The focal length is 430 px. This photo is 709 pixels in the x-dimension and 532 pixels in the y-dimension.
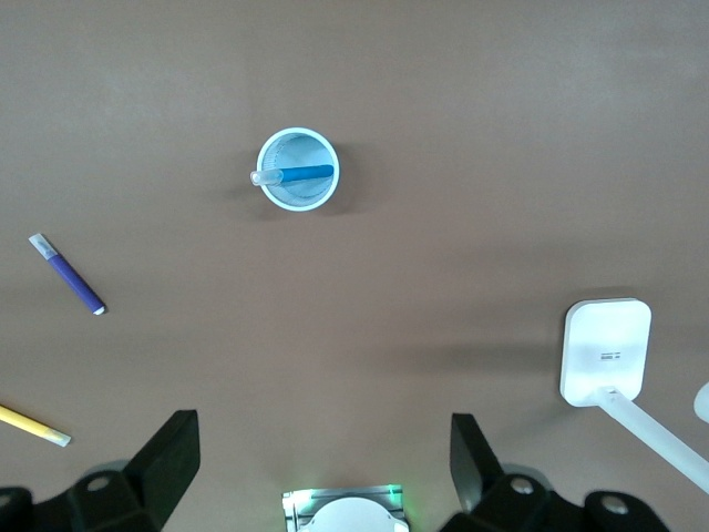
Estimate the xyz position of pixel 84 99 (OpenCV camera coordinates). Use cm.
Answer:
(-34.4, -21.3, 53.6)

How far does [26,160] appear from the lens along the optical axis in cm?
55.3

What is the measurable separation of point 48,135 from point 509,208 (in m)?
0.61

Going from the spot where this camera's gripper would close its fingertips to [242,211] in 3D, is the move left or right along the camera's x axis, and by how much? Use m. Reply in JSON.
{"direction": "left", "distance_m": 0.144}

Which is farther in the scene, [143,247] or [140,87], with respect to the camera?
[143,247]

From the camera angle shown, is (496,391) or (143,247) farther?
(496,391)

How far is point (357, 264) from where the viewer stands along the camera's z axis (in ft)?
1.97

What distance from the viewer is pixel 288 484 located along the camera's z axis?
69.3 cm

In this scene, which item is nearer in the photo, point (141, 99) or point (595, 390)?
point (141, 99)

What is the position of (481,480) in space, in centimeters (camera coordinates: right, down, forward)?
(3.3, 5.7, 11.3)

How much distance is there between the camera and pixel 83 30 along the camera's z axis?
51.6 cm

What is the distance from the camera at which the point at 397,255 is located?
1.964 ft

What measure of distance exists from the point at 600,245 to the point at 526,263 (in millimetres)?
108

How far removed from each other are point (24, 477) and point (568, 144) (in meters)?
0.96

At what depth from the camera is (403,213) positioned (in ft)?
1.91

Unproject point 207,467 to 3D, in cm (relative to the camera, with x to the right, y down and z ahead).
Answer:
(-23.9, 31.9, 68.1)

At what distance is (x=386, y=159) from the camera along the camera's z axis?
22.22 inches

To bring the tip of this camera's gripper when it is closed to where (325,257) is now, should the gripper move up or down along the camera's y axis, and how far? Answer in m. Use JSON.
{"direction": "up", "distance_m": 0.074}

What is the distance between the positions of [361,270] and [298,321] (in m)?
0.12

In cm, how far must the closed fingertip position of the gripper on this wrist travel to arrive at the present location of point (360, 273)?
44.4

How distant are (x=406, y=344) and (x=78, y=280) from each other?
0.47 meters

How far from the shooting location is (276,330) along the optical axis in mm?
623

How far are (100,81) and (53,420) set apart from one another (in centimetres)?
50.5

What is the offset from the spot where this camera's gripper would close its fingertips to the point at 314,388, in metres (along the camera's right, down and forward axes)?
(-0.055, 0.123, 0.485)

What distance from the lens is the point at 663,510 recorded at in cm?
72.7
